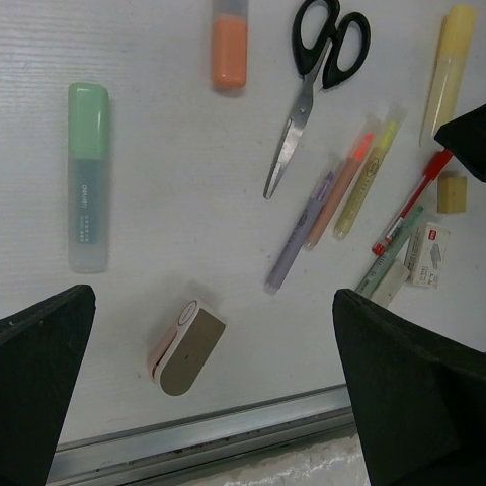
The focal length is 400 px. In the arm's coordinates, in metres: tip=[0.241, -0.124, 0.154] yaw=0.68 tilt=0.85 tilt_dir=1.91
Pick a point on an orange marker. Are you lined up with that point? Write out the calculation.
Orange marker: at (231, 22)
Where the gripper would land if lowered straight down: (147, 254)
Gap right in the picture ≈ 0.053 m
Gap up in the picture ≈ 0.156 m
Picture right, in the arm's axes = (cos(yaw), sin(yaw)) = (cos(0.68), sin(0.68)) = (0.778, 0.629)
Picture up, in the arm's axes = (-sin(yaw), cos(yaw)) = (-0.629, 0.778)
Move = gap right × picture right + gap up × picture up = 0.053 × (0.778, 0.629) + 0.156 × (-0.629, 0.778) = (-0.057, 0.155) m
Target = tip + move = (0.241, -0.124) + (-0.057, 0.155) = (0.184, 0.031) m
Distance to move = √((-0.057)² + 0.155²) = 0.165 m
Lined up (within 0.02 m)? 0.165 ≥ 0.02, so no
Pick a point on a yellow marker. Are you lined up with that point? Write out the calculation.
Yellow marker: at (397, 113)
Where the gripper would land if lowered straight down: (147, 254)
Gap right in the picture ≈ 0.208 m
Gap up in the picture ≈ 0.112 m
Picture right, in the arm's axes = (cos(yaw), sin(yaw)) = (cos(0.68), sin(0.68)) = (0.778, 0.629)
Picture up, in the arm's axes = (-sin(yaw), cos(yaw)) = (-0.629, 0.778)
Move = gap right × picture right + gap up × picture up = 0.208 × (0.778, 0.629) + 0.112 × (-0.629, 0.778) = (0.091, 0.218) m
Target = tip + move = (0.241, -0.124) + (0.091, 0.218) = (0.332, 0.094) m
Distance to move = √(0.091² + 0.218²) = 0.236 m
Lined up (within 0.02 m)? 0.236 ≥ 0.02, so no
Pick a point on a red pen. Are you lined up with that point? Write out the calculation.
Red pen: at (439, 162)
Where the gripper would land if lowered straight down: (147, 254)
Gap right in the picture ≈ 0.253 m
Gap up in the picture ≈ 0.074 m
Picture right, in the arm's axes = (cos(yaw), sin(yaw)) = (cos(0.68), sin(0.68)) = (0.778, 0.629)
Picture up, in the arm's axes = (-sin(yaw), cos(yaw)) = (-0.629, 0.778)
Move = gap right × picture right + gap up × picture up = 0.253 × (0.778, 0.629) + 0.074 × (-0.629, 0.778) = (0.150, 0.217) m
Target = tip + move = (0.241, -0.124) + (0.150, 0.217) = (0.391, 0.093) m
Distance to move = √(0.150² + 0.217²) = 0.264 m
Lined up (within 0.02 m)? 0.264 ≥ 0.02, so no
